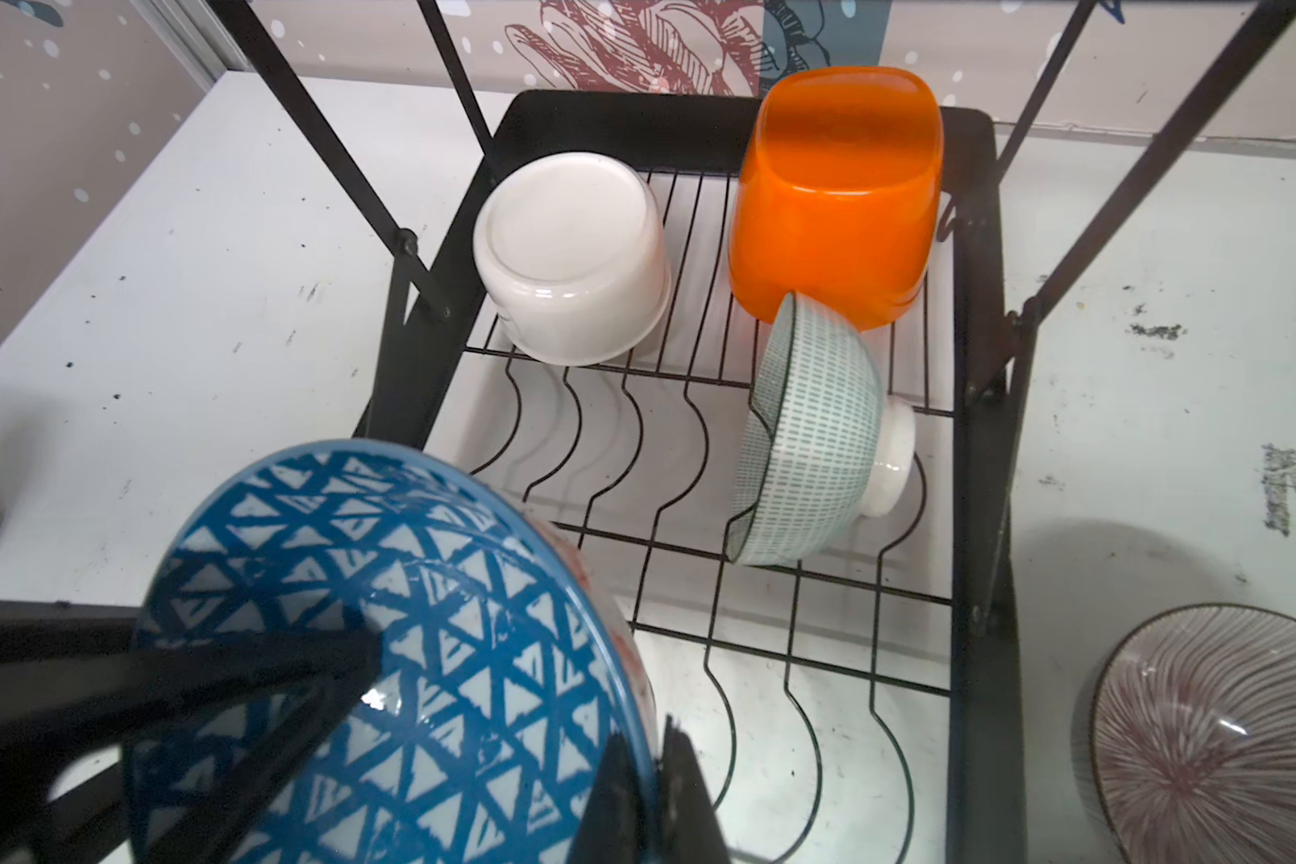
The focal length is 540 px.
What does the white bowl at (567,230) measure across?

Around 9.4 centimetres across.

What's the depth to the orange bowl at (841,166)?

24.5 centimetres from the camera.

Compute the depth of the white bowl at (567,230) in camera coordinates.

Roughly 28.5 centimetres.

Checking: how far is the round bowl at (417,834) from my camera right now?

Somewhere near 13.6 centimetres.

